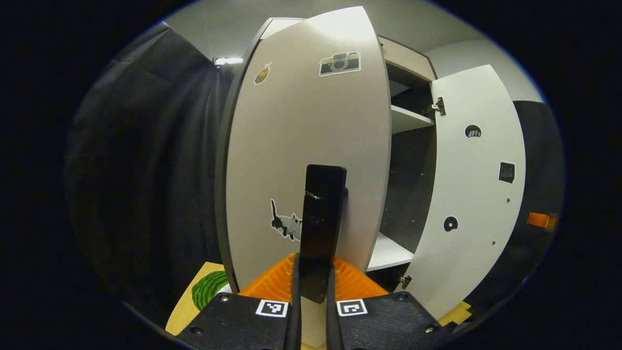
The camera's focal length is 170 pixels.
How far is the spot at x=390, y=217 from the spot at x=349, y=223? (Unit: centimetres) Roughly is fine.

35 centimeters

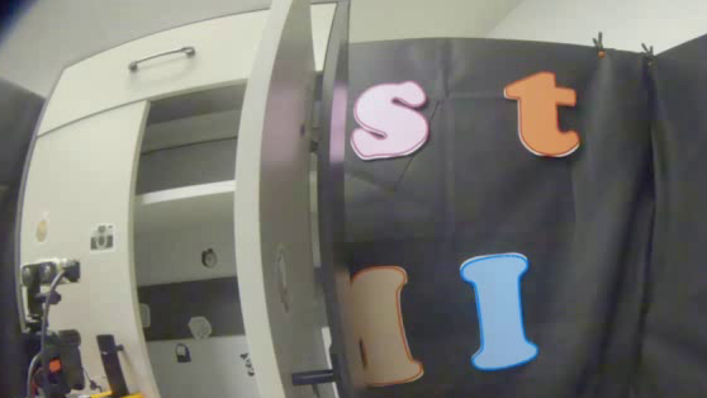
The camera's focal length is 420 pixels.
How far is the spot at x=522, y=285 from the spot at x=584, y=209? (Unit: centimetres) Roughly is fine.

24 centimeters

